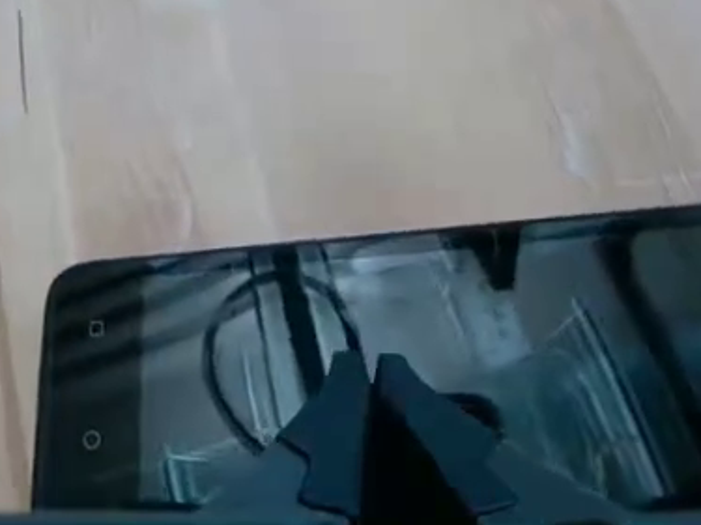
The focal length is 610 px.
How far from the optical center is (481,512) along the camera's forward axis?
0.194 feet

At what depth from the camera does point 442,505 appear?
6.7cm

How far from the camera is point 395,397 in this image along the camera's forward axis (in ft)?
0.293

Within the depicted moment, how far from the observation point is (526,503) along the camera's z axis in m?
0.060

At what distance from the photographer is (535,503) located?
60 millimetres

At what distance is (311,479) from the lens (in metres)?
0.064

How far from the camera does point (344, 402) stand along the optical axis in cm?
8.5

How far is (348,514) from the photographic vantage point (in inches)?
2.30

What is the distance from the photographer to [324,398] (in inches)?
3.42
